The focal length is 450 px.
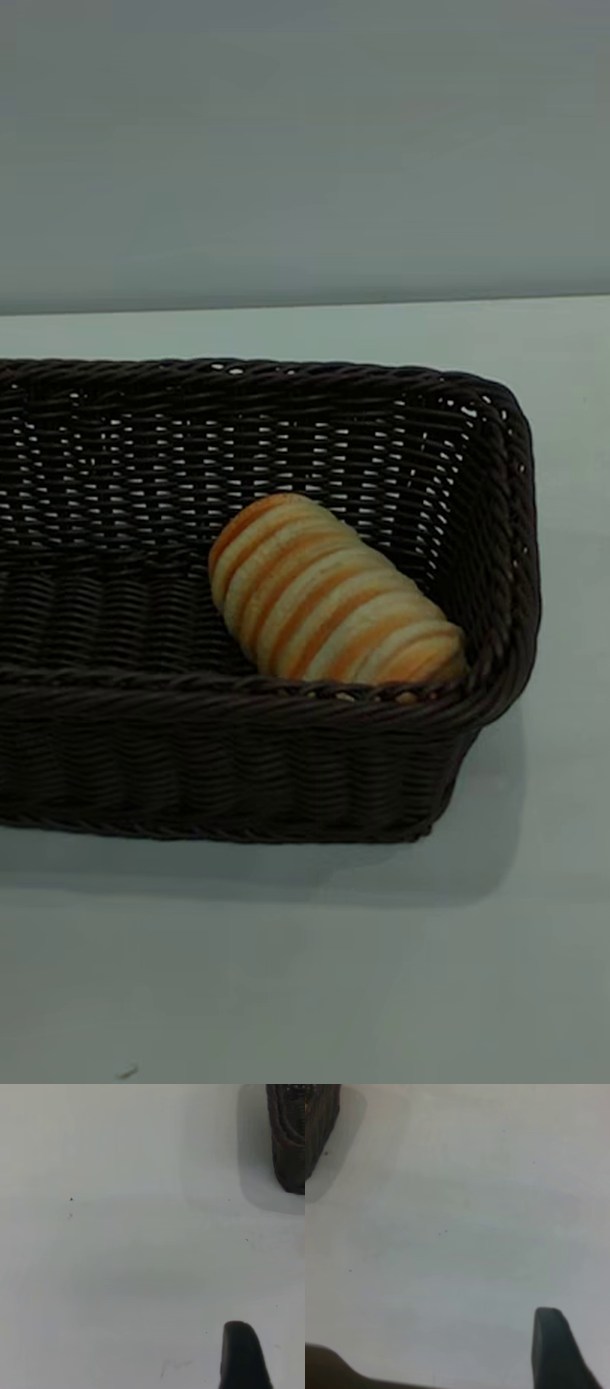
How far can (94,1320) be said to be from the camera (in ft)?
1.44

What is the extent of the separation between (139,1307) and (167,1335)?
3.9 centimetres

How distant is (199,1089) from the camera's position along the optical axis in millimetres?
584

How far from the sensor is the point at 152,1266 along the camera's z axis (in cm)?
46.6

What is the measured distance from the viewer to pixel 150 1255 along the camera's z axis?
18.57 inches

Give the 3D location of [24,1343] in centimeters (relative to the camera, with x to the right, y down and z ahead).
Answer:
(-12.0, 10.0, 42.7)

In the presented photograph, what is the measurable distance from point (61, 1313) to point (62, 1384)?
6.7cm

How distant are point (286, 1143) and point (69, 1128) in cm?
26.1

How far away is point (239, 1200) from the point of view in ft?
1.66

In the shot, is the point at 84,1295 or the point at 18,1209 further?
the point at 18,1209

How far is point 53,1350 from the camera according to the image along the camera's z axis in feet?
1.39

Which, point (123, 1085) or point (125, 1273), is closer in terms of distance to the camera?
point (125, 1273)

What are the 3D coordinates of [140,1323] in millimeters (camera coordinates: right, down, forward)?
(-11, 84, 437)

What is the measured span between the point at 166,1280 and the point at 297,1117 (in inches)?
10.08

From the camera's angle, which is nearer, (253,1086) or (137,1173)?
(137,1173)

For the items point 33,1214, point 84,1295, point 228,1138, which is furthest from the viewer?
point 228,1138

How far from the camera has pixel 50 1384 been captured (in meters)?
0.41

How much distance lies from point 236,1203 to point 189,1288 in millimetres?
115

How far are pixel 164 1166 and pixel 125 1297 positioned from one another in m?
0.17

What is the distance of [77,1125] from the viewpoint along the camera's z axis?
0.55 metres

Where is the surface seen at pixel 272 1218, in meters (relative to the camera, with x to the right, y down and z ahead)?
(0.130, -0.020, 0.494)

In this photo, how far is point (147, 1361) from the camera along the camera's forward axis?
1.377ft

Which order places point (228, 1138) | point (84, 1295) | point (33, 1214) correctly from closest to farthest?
point (84, 1295) → point (33, 1214) → point (228, 1138)
